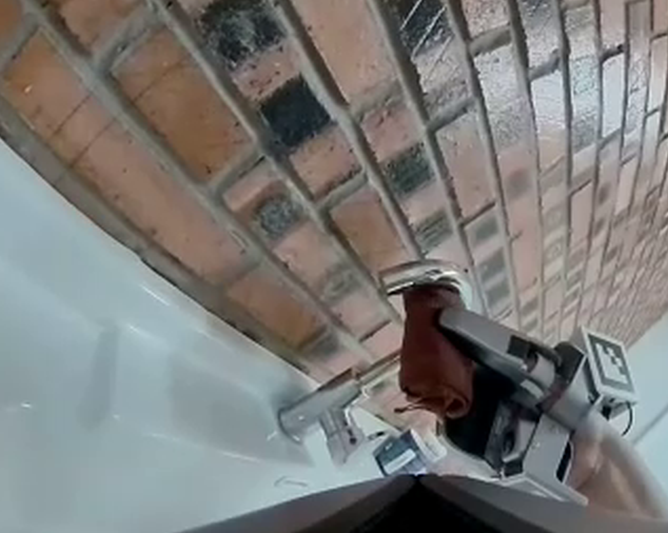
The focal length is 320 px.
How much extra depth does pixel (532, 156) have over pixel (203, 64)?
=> 0.116 meters
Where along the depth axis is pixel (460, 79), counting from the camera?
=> 0.258 meters
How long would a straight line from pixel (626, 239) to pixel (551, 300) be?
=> 0.237 meters
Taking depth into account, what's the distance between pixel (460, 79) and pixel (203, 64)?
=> 0.205 meters
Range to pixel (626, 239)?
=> 0.504 meters
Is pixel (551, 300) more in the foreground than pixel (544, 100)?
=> no
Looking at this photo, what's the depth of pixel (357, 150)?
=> 0.273 meters
